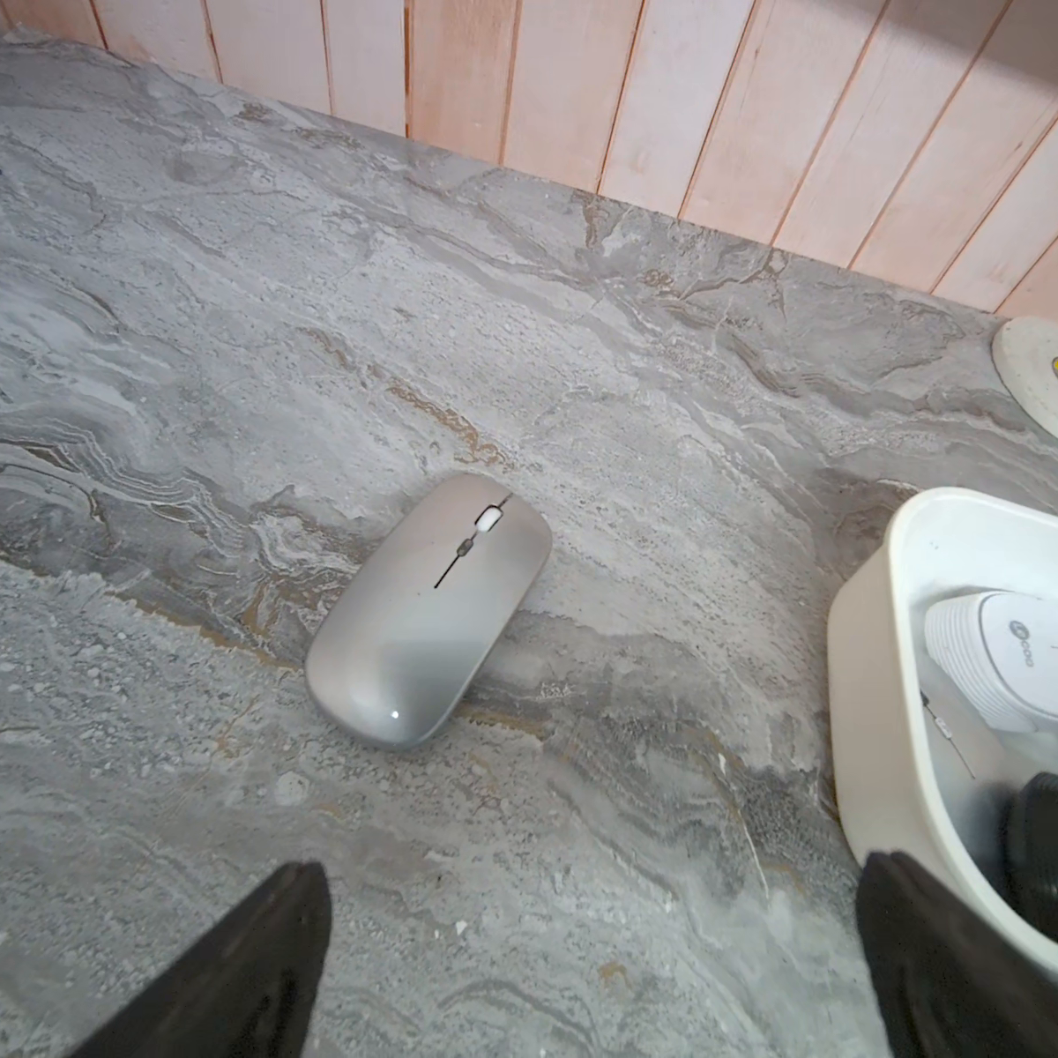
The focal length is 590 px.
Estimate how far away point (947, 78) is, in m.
0.379
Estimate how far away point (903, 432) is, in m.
0.365
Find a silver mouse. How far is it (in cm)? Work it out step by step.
Position in the image: (426, 610)
Opposite edges: (345, 730), (506, 488)
Span in pixels = sqrt((506 - 345)^2 + (730 - 488)^2) = 291 px
Real span ≈ 10.4 cm
Distance from the camera = focal length * real span / span in pixels = 590 * 10.4 / 291 = 21.1 cm
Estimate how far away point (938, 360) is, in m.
0.413
